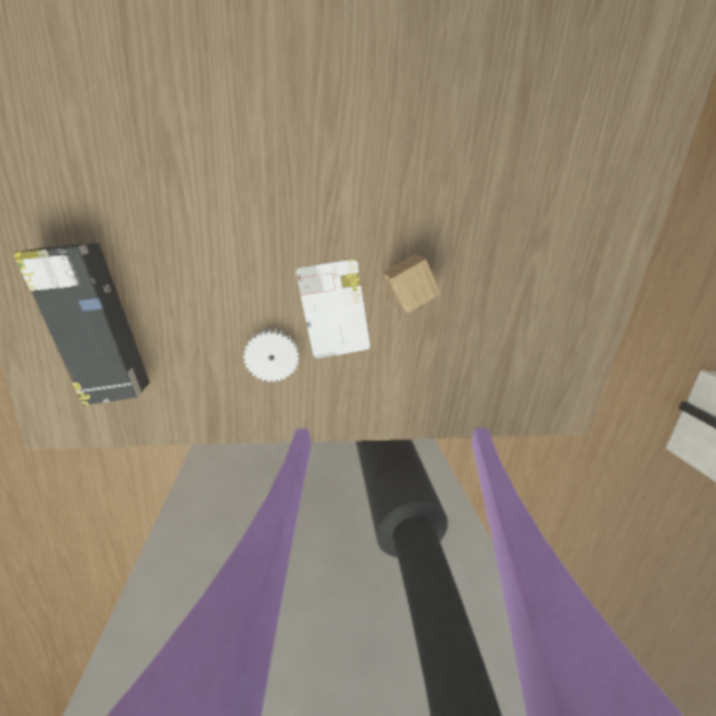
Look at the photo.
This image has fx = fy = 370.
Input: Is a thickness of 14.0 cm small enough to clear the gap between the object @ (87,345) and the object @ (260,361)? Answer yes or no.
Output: No.
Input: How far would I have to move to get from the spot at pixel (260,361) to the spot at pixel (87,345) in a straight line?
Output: Around 12.7 cm.
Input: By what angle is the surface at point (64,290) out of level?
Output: Around 0°.
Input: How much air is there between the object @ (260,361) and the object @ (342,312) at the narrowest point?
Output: Around 1.3 cm.
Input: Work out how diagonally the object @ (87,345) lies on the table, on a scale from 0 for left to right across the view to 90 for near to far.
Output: Around 84°.
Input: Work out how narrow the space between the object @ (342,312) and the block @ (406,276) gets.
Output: Around 2.3 cm.
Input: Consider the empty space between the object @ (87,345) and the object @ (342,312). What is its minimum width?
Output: Around 14.4 cm.
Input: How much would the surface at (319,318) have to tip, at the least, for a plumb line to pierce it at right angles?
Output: Around 0°.
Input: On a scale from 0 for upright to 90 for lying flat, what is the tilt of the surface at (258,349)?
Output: Around 89°.
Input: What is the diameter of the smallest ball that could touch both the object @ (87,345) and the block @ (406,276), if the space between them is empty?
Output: Around 22.1 cm.
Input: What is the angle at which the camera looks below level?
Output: Around 67°.
